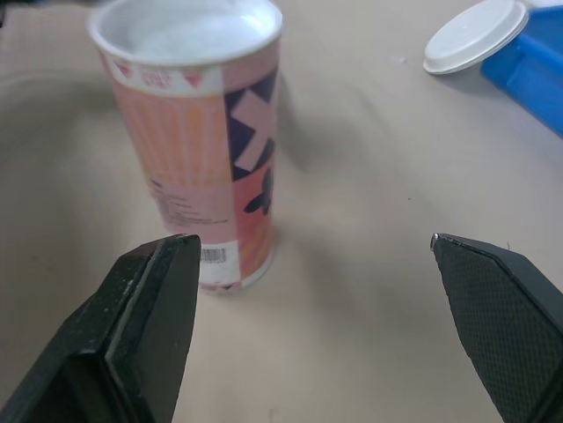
Checking: how far is the spot at pixel [529, 37] from the spot at pixel [350, 107]? I need it in centimetres. Answer: 18.1
How far back from the lens is the spot at pixel [529, 37]? I need it in centimetres. Answer: 32.5
From where this photo was taken, how far away is the spot at pixel [128, 36]? I need it in centimetres. Answer: 12.4
Give me the range from the camera to the spot at pixel [203, 71]. I need it in centimetres. Answer: 10.7
